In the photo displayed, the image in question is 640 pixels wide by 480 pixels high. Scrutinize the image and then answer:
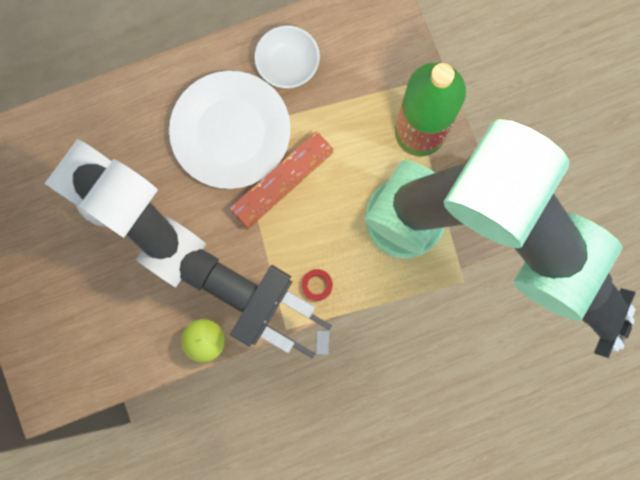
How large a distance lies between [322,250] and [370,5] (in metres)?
0.441

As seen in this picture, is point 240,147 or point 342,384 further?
point 342,384

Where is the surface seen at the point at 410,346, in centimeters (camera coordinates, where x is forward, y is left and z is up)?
(241.9, -23.1, -27.2)

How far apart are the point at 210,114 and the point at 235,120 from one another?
0.146 feet

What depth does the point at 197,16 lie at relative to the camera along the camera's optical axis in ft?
6.356

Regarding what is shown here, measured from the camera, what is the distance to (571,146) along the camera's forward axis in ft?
8.186

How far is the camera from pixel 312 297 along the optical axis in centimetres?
156.8

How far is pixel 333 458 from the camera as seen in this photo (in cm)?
237.9

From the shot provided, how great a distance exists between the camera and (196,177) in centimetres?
159.7

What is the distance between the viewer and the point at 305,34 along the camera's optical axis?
162.4 centimetres

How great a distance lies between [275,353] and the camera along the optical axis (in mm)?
2417

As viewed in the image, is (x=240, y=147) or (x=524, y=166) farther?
(x=240, y=147)

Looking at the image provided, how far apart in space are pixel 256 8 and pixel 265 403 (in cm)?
98.4

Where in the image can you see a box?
[282,180]

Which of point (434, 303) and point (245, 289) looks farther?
point (434, 303)

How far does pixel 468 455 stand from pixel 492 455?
6.0 centimetres

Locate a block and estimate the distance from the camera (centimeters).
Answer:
[322,342], 147.4 centimeters

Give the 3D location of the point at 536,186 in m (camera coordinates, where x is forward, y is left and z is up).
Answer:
(1.054, -0.240, 0.059)

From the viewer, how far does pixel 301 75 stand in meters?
1.637
